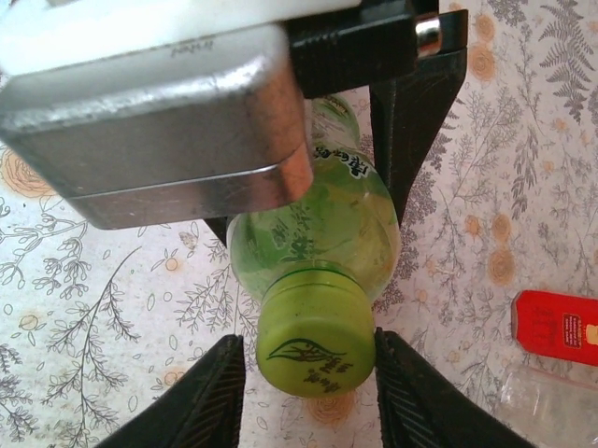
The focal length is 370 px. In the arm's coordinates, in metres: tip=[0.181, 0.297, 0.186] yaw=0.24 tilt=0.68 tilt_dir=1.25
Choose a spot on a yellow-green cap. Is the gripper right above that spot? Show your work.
Yellow-green cap: pixel (313, 347)
Spot straight below the gripper: (308, 349)
Offset right in the picture ≈ -0.004 m
Offset up in the picture ≈ 0.003 m
Picture right, in the arm's axes = (cos(yaw), sin(yaw)) = (cos(0.24), sin(0.24)) = (0.971, 0.238)
Picture up, in the arm's axes = (-sin(yaw), cos(yaw)) = (-0.238, 0.971)
Move = offset right × picture right + offset up × picture up = -0.004 × (0.971, 0.238) + 0.003 × (-0.238, 0.971) = (-0.005, 0.002) m
Goal = tip + move = (0.181, 0.297) + (-0.005, 0.002) = (0.176, 0.299) m
Distance to move = √((-0.005)² + 0.002²) = 0.005 m
Lined up (within 0.02 m)? 0.005 < 0.02, so yes
